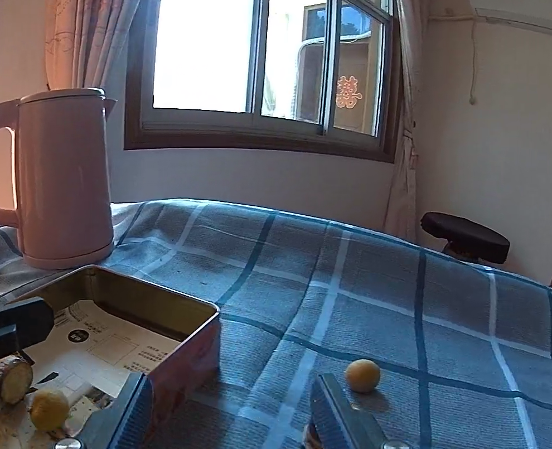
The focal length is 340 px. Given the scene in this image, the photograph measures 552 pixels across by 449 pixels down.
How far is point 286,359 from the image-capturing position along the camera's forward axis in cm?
26.5

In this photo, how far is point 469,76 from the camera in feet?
6.822

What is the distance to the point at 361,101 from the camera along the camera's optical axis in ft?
7.152

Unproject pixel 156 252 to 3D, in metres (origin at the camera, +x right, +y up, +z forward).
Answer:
(-0.155, -0.034, 0.428)

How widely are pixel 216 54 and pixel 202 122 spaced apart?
33.2 cm

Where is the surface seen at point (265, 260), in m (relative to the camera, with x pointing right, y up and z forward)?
(-0.013, -0.044, 0.419)

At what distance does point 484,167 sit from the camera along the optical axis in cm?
211.3

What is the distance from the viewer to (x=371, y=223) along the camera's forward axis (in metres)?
2.357

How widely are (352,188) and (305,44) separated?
908 millimetres

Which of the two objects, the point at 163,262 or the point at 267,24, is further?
the point at 267,24

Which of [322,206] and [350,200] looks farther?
[350,200]

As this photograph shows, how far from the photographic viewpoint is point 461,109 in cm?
217.5

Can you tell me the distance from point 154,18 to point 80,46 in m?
0.343

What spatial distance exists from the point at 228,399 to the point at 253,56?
1547mm

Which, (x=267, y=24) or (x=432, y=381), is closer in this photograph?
(x=432, y=381)

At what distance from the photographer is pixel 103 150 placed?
40.4 cm

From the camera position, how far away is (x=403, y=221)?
2.378 m

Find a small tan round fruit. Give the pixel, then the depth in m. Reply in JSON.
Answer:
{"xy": [363, 376], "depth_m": 0.234}
